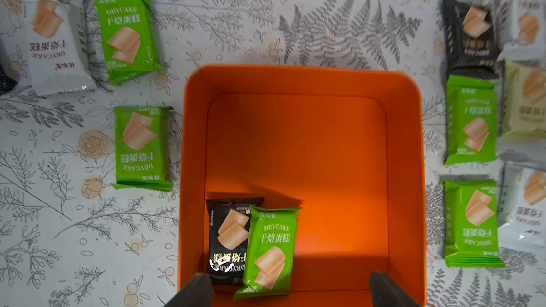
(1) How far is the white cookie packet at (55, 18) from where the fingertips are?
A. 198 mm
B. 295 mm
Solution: B
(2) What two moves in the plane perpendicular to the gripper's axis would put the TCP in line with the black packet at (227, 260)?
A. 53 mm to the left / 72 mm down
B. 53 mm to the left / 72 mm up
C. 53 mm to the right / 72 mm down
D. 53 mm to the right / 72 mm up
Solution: A
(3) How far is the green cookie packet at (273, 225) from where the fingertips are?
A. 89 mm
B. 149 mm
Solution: A
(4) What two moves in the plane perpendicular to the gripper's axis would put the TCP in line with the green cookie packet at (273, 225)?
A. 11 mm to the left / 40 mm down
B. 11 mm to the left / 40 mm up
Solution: A
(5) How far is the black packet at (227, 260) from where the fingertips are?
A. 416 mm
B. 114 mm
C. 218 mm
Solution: B
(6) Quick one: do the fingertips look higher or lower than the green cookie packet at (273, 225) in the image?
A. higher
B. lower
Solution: B
